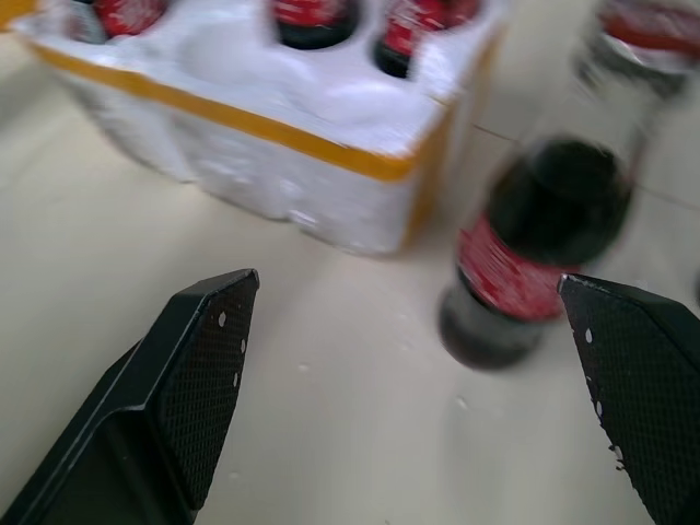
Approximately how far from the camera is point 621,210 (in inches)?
5.67

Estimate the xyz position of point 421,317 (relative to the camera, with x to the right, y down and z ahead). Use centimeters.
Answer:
(4.5, 3.3, 25.6)

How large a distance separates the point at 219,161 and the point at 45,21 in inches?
5.29

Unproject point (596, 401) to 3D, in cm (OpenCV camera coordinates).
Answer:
(5.1, 2.8, 8.6)

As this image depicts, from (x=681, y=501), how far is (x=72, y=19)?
32.1 centimetres

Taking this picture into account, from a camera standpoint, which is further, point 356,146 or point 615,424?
point 356,146

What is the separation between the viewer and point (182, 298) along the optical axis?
2.90 inches

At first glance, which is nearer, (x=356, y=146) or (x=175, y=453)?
(x=175, y=453)

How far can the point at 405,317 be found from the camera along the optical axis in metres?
0.257

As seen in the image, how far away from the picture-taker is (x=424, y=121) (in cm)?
20.0

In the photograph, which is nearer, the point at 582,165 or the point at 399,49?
the point at 582,165

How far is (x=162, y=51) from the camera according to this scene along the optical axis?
239 millimetres

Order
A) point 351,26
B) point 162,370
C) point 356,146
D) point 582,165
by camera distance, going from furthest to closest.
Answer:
point 351,26, point 356,146, point 582,165, point 162,370

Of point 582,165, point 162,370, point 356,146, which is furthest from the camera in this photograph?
point 356,146

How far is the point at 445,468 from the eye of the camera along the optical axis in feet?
0.703

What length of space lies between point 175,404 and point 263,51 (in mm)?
266

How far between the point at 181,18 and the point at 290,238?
150mm

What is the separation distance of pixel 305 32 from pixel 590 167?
0.687 feet

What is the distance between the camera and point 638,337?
7.2cm

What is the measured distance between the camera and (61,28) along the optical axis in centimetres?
25.4

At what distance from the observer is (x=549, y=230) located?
5.68 inches

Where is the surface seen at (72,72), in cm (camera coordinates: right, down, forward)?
(-15.9, -11.1, 25.0)

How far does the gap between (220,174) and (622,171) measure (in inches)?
8.45
